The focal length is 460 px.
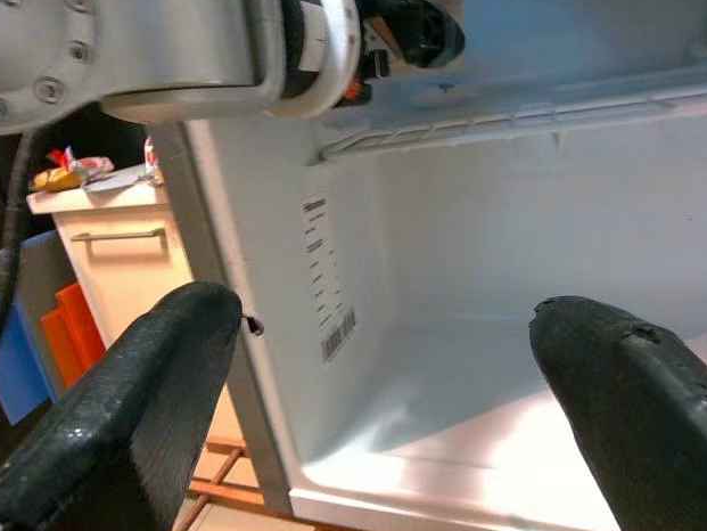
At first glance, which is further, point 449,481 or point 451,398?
point 451,398

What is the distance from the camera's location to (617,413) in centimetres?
7.3

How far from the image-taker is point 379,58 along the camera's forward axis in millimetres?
211

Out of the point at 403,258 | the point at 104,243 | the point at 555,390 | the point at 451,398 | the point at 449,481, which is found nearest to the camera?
the point at 555,390

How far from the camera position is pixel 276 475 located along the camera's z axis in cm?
28.9

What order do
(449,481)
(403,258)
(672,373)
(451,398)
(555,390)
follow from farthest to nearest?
(403,258)
(451,398)
(449,481)
(555,390)
(672,373)

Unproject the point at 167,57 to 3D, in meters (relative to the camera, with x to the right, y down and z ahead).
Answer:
(-0.052, -0.058, 0.126)

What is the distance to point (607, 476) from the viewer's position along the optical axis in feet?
0.253

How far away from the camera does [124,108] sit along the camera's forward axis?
0.131 m

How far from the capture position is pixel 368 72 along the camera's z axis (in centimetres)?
20.7

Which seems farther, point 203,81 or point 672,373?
point 203,81

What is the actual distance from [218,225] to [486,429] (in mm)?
208

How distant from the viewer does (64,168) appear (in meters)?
0.856

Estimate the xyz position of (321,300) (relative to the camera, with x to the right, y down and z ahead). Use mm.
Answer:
(-22, 24, 314)

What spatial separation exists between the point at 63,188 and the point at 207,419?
0.946m

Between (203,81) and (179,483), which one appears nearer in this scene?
(179,483)

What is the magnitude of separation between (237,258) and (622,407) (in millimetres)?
198

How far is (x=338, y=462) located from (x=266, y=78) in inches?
9.25

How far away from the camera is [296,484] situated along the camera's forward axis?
0.292m

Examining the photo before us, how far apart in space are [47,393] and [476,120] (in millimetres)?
1026

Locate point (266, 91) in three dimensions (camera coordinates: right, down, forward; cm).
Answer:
(-2.9, -5.8, 15.2)

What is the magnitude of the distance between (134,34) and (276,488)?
10.57 inches

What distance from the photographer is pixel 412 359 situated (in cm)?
37.5
